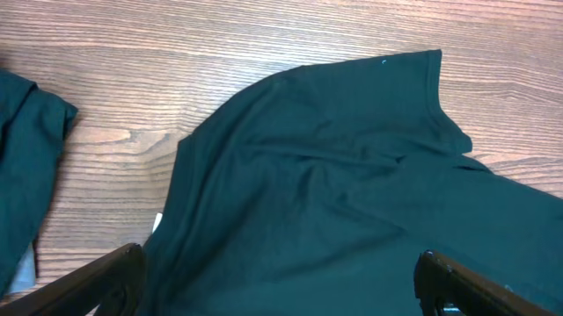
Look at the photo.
Seen from the camera, the spot at <377, 142> lies further off than the spot at <54, 157> by about 101mm.
The estimated depth of the spot at <48, 33> from the camera is 289mm.
From where the picture was taken, the spot at <427, 109> is about 365mm away.
Measured in 3D, the distance from the spot at <377, 142> to the spot at <24, 107> is 348mm.
Between the spot at <209, 280> and the spot at <478, 219>, the one that lies farther from the camera is the spot at <478, 219>.
